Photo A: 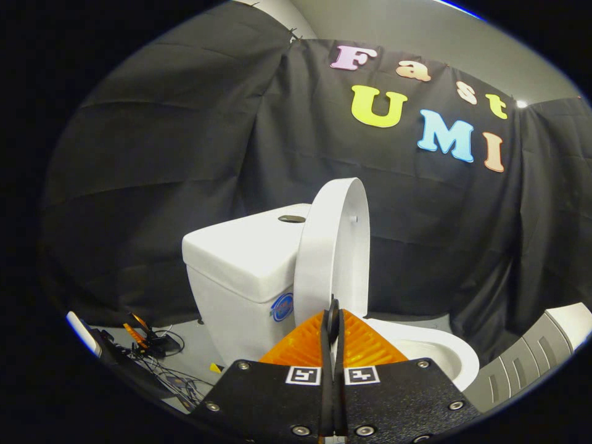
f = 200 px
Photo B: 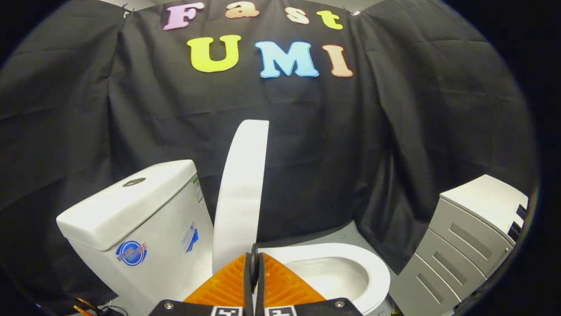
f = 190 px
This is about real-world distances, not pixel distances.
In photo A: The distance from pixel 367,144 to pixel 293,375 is 1.099 m.
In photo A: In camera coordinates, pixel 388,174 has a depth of 0.931 m.
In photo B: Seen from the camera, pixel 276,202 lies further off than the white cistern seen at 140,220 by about 0.885 m.
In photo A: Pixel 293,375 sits 0.063 m from the camera.
